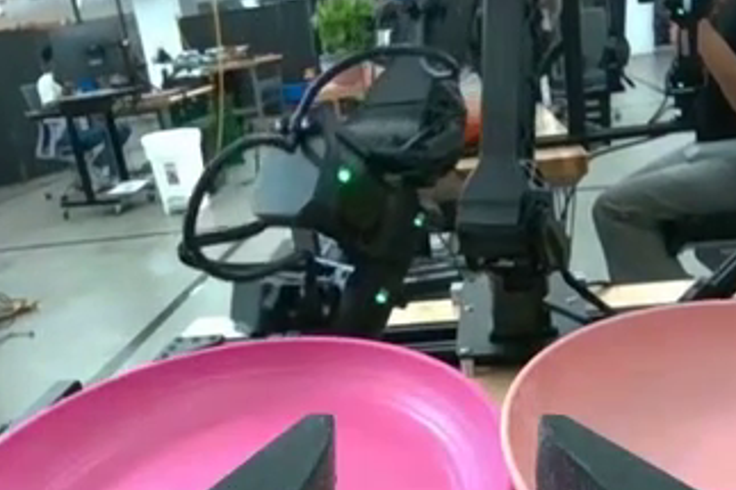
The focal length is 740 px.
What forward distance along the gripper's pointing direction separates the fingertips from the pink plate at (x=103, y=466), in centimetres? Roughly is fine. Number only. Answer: 16
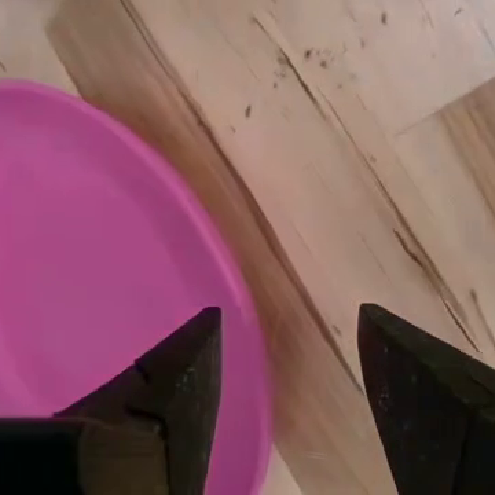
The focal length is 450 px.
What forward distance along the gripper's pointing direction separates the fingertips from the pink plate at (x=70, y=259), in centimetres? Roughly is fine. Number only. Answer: 8
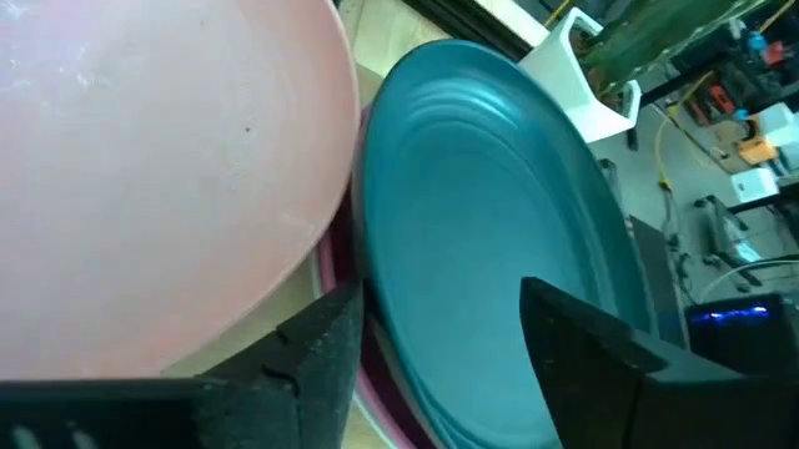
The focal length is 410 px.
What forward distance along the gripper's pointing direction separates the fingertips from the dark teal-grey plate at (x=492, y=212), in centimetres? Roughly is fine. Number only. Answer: 10
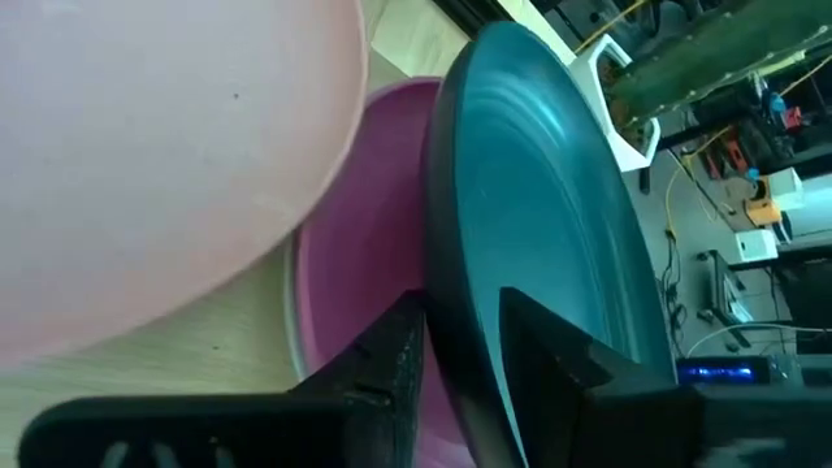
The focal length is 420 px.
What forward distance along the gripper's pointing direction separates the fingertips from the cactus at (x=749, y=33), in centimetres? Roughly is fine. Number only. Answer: 28
